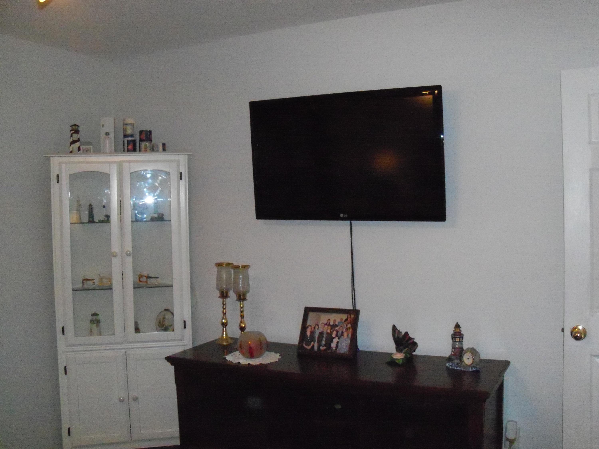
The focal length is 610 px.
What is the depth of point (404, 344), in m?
2.740
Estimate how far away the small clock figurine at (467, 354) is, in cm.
263.0
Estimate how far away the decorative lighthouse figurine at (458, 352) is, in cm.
263.0
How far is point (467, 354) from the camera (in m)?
2.587
